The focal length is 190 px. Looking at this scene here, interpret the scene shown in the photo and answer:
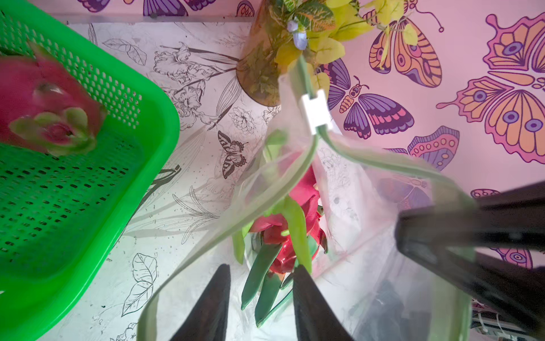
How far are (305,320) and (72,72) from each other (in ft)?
1.100

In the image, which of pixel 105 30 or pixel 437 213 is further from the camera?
pixel 105 30

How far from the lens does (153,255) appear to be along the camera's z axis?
0.876ft

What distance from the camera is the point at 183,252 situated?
0.285 metres

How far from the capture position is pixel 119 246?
253mm

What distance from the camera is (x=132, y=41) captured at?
1.149 feet

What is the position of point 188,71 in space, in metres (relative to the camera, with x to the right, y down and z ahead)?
(-0.153, -0.182, 0.388)

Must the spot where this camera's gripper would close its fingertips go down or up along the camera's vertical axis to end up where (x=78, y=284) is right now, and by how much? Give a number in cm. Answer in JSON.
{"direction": "down", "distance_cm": 4.1}

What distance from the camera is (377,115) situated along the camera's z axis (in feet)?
1.735

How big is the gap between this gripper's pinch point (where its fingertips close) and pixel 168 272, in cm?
23.6

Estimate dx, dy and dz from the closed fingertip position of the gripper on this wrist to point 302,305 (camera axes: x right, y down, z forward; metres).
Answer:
(0.015, 0.000, -0.021)

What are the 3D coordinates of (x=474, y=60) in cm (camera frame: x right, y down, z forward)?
(40.9, -19.3, 37.0)

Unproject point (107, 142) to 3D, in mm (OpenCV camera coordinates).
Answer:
(-227, -34, 278)

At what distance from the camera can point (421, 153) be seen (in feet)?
1.613

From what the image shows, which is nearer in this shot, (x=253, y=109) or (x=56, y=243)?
(x=56, y=243)

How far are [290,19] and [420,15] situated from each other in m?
0.340

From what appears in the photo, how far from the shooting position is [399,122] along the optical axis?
498 mm

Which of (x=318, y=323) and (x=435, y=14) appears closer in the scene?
(x=318, y=323)

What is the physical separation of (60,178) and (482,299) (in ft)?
1.257

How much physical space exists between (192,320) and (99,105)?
0.278m

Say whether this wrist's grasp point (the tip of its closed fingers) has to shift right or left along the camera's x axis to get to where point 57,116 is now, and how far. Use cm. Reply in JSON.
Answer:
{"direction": "left", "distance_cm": 20.7}

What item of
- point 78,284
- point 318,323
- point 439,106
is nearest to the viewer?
point 318,323

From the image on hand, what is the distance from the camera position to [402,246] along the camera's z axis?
3.42 inches

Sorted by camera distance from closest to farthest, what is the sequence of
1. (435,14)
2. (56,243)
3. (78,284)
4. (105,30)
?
(78,284), (56,243), (105,30), (435,14)

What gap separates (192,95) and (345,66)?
429 mm

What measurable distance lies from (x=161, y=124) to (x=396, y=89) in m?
0.533

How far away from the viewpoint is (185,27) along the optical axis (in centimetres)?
42.0
